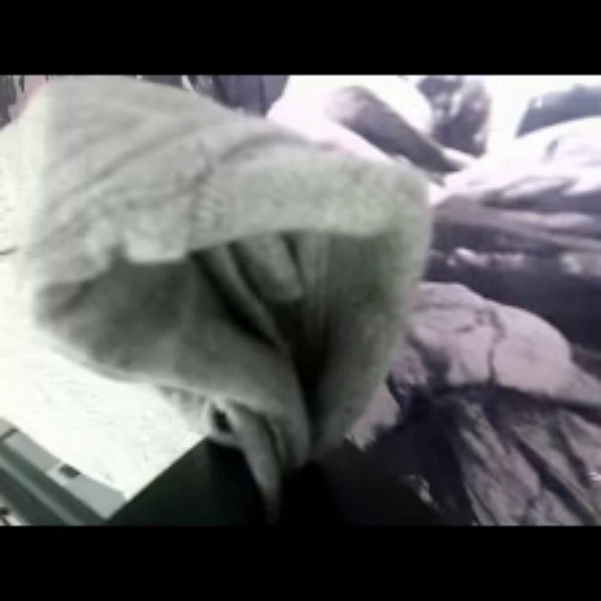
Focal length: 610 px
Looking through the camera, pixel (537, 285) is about 4.4 in away.
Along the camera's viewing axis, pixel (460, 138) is 4.1 in out.
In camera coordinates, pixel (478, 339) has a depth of 5.1 in.
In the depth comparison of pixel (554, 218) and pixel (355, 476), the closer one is pixel (554, 218).
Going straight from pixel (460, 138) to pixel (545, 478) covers 3.2 in.
